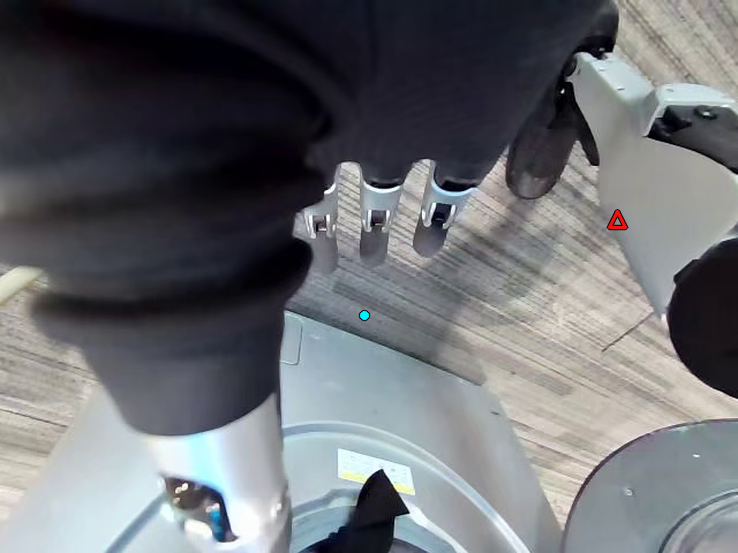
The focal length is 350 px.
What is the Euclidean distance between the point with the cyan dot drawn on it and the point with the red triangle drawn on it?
Roughly 34.2 centimeters in a straight line.
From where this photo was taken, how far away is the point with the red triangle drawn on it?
Roughly 25.0 centimeters.
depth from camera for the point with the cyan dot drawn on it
Somewhere near 52.7 centimeters.
